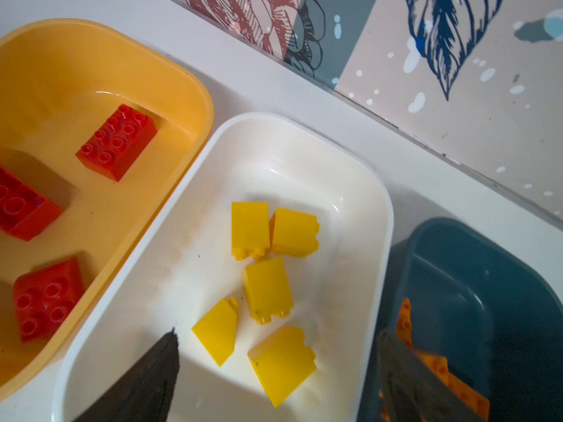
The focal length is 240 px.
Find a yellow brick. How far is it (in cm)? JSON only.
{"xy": [283, 366], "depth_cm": 17.2}
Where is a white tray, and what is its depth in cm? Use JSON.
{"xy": [290, 156], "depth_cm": 23.3}
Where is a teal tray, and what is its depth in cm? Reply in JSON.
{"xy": [527, 292], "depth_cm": 22.4}
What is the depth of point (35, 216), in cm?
17.7
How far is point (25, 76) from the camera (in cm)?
19.2
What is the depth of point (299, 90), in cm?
31.9
